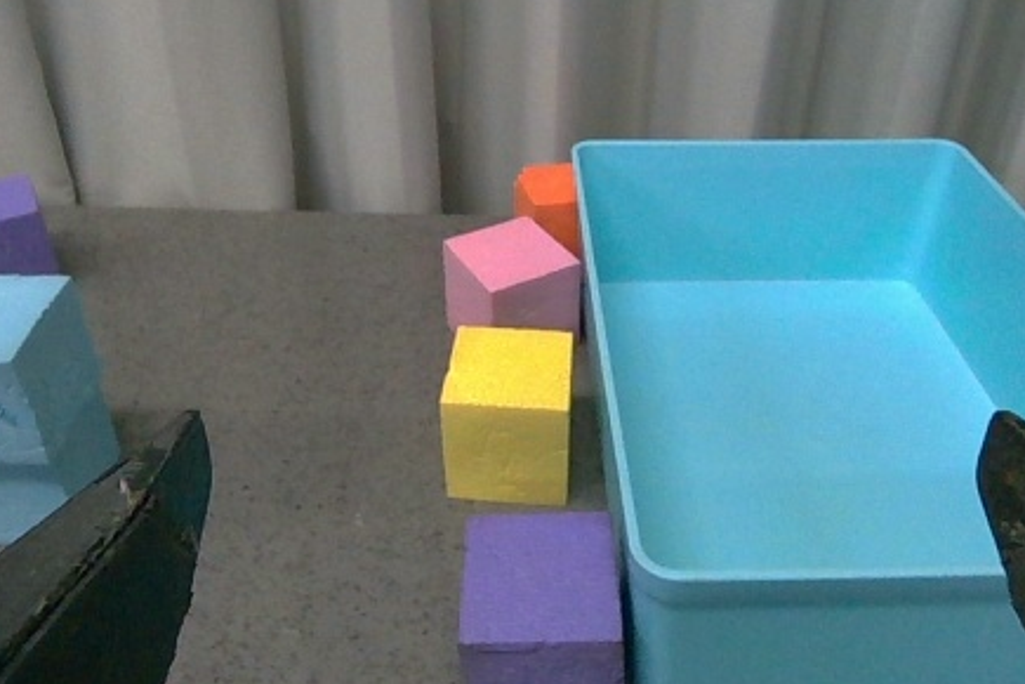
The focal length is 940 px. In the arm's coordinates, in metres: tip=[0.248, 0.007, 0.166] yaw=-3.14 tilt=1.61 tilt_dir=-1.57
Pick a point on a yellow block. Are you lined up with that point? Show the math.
Yellow block: at (505, 402)
Going straight down, the gripper lands: below the picture
Error right in the picture ~ -0.013 m
Error up in the picture ~ 0.264 m
Picture right, in the arm's axes = (cos(yaw), sin(yaw)) = (cos(-3.14), sin(-3.14)) = (-1.000, -0.002)
Picture up, in the arm's axes = (-sin(yaw), cos(yaw)) = (0.002, -1.000)
Move = error right * picture right + error up * picture up = -0.013 * (-1.000, -0.002) + 0.264 * (0.002, -1.000) = (0.014, -0.264) m
New position = tip + move = (0.248, 0.007) + (0.014, -0.264) = (0.262, -0.257) m
Distance to move = sqrt(0.014**2 + (-0.264)**2) = 0.264 m
Lined up (within 0.02 m)? 0.264 >= 0.02, so no
